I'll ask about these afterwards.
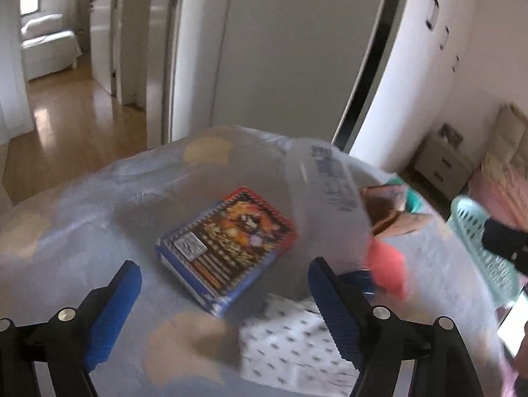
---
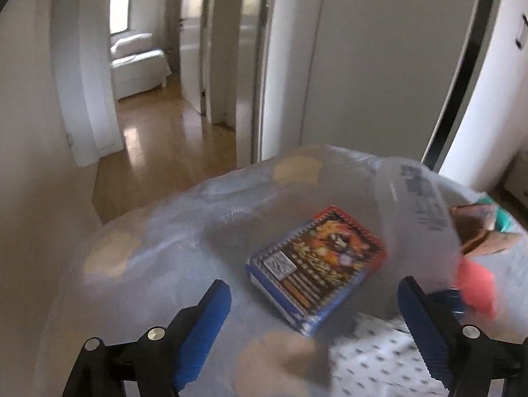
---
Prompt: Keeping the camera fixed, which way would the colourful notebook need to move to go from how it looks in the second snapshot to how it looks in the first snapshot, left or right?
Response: Left.

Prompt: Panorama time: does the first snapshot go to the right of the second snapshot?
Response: Yes.

